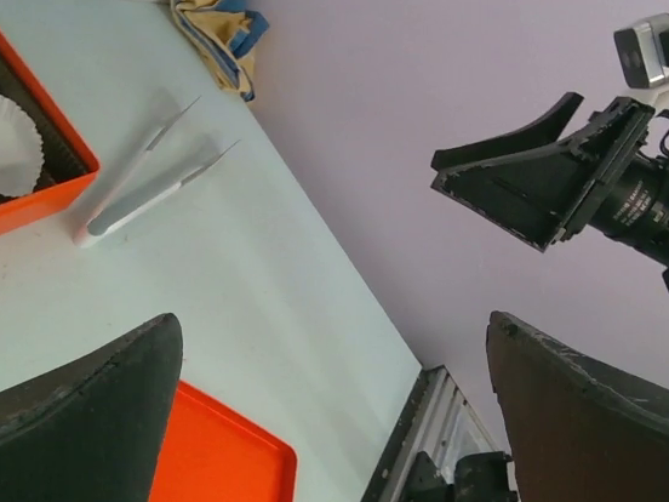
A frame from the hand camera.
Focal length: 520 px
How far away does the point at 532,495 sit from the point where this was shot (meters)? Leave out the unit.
0.113
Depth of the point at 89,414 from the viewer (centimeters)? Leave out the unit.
9.2
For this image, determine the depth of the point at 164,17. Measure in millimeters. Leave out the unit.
771
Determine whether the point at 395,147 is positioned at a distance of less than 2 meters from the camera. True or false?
true
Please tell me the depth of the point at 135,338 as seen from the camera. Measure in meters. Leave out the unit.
0.118
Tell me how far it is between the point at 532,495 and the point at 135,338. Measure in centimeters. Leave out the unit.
9.5
